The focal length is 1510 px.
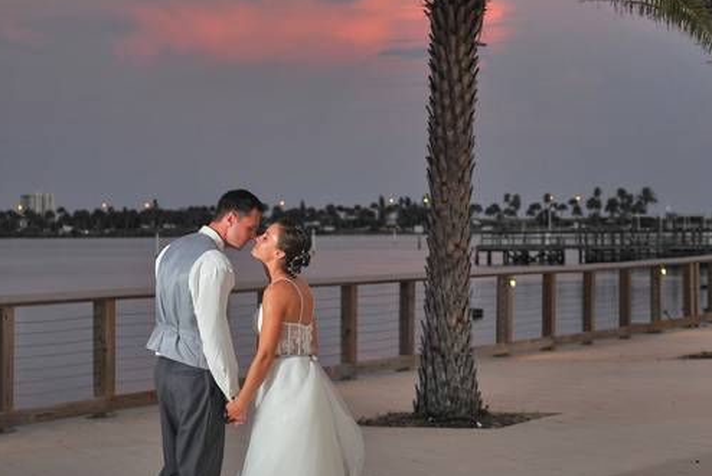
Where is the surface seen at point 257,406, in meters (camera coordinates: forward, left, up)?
(6.78, 0.44, -0.74)

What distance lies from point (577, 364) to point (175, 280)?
11697mm

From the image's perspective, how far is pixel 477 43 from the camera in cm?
1346

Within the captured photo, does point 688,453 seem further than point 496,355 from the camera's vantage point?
No

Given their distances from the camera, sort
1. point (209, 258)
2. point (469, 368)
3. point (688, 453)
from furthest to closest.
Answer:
point (469, 368)
point (688, 453)
point (209, 258)

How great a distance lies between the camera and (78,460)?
417 inches

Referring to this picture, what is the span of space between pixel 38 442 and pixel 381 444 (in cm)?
255

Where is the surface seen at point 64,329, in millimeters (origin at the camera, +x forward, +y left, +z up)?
(48633, 9219, -2880)

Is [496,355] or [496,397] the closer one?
[496,397]

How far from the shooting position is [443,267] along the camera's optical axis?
42.9 ft

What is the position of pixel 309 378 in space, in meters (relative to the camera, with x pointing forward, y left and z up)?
(6.73, 0.20, -0.62)

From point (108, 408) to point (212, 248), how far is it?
676cm

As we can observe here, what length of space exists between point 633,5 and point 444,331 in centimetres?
737

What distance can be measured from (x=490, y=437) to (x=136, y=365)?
19225mm

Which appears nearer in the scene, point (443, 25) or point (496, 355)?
point (443, 25)

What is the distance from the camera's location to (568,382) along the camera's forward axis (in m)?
15.5

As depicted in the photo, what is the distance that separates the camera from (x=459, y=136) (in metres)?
13.2

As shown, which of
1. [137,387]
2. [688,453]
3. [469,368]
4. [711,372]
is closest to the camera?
[688,453]

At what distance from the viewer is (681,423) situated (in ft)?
40.3

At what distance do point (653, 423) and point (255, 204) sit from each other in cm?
645

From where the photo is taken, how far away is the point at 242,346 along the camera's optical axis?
36.3 m

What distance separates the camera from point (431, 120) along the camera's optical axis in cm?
1334

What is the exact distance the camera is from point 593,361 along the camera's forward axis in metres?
18.1
